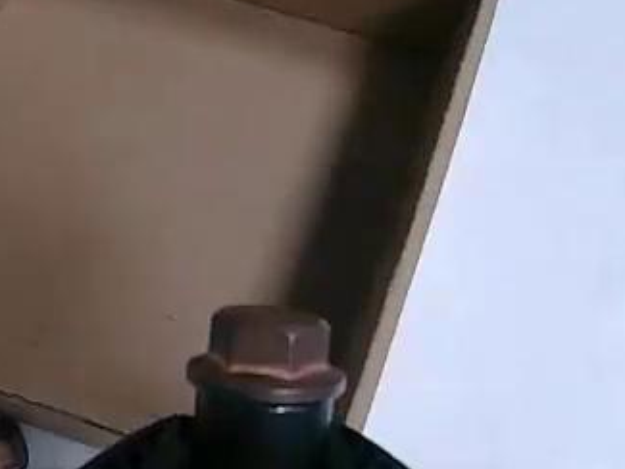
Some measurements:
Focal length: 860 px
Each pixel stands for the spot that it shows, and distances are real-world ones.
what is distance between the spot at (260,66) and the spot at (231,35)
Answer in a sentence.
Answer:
My estimate is 0.015 meters.
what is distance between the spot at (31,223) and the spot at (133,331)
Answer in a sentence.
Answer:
My estimate is 0.047 meters.
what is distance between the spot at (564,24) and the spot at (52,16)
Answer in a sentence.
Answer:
My estimate is 0.170 meters.
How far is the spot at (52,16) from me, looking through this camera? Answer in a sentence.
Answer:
It's roughly 0.291 meters from the lens.
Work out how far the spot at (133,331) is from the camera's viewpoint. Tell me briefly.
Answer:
Estimated at 0.245 meters.
